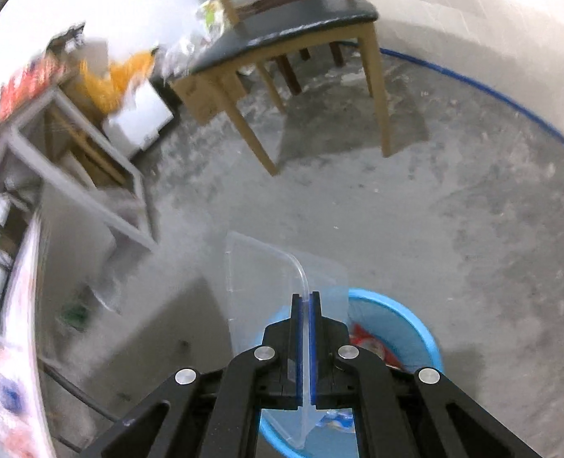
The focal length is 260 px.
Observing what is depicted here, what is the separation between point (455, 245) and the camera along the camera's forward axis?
449mm

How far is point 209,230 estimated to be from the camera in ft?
2.41

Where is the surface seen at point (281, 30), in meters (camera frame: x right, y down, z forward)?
(-0.011, -0.359, 0.359)

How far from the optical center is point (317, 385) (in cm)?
6.7

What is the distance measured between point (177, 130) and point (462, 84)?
130.1 cm

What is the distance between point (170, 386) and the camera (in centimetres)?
6.2

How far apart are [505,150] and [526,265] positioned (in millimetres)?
342

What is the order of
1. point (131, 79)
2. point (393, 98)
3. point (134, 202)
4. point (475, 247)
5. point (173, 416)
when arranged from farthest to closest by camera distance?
1. point (131, 79)
2. point (134, 202)
3. point (393, 98)
4. point (475, 247)
5. point (173, 416)

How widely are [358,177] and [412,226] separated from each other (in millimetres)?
191

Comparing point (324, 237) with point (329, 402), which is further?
point (324, 237)

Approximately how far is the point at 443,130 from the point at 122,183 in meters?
1.42

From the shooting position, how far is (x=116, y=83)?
1.01 metres

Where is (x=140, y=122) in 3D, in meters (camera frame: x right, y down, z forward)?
(-0.777, -0.577, 1.144)

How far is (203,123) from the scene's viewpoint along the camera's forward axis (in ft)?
3.58

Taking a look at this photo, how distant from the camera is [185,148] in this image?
3.407 ft

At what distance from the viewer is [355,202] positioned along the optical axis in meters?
0.59

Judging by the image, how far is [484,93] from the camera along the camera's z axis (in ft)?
1.93

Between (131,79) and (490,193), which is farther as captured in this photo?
(131,79)

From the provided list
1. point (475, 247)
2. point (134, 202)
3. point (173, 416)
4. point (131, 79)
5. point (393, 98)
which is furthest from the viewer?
point (131, 79)

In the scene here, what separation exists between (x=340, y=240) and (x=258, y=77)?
3.292 ft

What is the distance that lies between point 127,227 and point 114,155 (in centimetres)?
52.5

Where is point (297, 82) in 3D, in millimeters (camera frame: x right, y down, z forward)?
(47, -576, 887)

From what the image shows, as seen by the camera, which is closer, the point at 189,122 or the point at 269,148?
the point at 269,148
